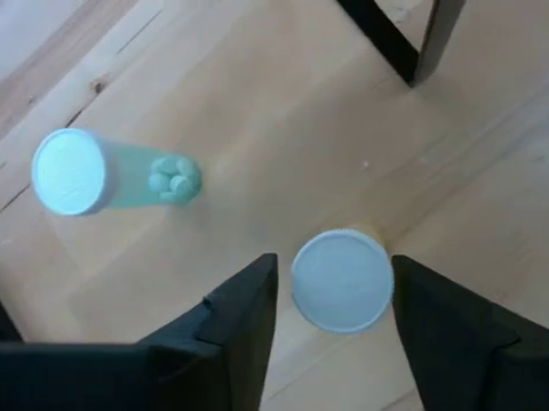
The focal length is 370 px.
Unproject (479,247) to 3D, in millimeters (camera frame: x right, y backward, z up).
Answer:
(80, -137, -16)

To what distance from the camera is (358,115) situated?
150 millimetres

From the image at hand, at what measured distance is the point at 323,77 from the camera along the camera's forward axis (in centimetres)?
15.4

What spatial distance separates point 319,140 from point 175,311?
0.10 meters

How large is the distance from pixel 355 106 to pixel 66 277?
16.4 cm

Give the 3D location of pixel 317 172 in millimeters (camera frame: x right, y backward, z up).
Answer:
(18, -156, 14)

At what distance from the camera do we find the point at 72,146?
115 millimetres

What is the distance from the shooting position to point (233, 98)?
16.6 centimetres

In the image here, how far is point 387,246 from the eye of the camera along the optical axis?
0.485 feet

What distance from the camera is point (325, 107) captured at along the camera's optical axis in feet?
0.50

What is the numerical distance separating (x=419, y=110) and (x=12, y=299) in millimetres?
222

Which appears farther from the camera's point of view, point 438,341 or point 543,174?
point 543,174

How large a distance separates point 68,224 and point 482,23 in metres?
0.21

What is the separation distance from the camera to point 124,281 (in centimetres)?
18.5

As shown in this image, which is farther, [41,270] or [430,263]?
[41,270]

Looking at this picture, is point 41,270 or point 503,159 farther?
point 41,270

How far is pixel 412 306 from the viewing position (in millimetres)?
86

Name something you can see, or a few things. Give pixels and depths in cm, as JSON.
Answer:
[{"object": "round white cap", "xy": [341, 280], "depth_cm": 9.7}]
